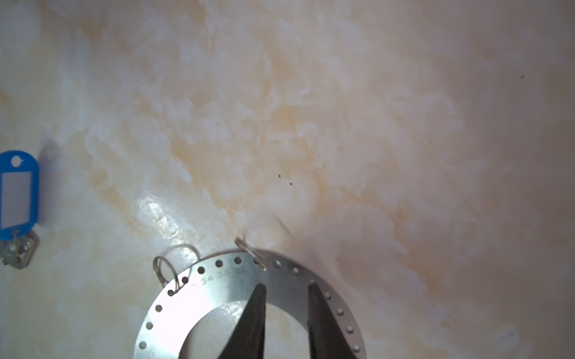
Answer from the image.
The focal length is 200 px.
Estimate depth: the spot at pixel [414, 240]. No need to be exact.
114 mm.
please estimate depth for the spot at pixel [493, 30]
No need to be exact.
104 mm.
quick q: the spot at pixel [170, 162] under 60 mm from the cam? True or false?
False.
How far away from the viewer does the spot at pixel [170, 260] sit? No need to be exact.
125 mm.
